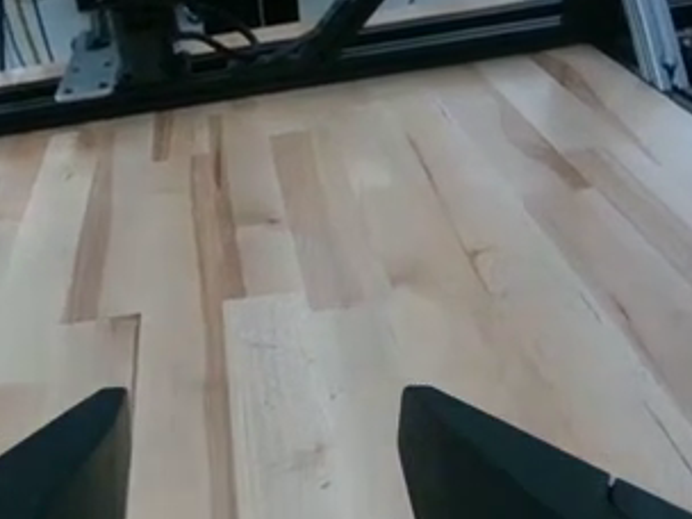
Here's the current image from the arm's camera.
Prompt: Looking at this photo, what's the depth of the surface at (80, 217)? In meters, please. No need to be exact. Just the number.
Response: 0.46

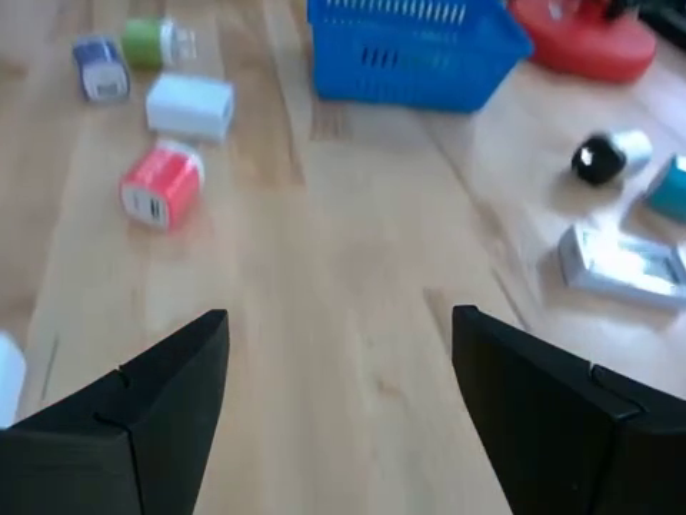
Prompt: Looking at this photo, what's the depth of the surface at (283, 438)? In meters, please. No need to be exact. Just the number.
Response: 0.18

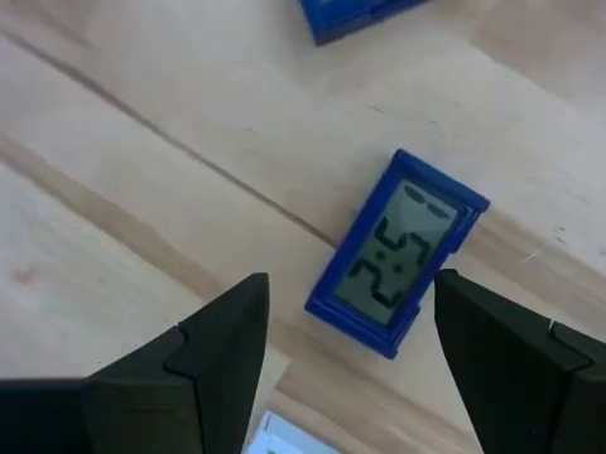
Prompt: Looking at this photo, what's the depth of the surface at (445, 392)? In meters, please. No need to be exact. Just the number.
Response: 0.15

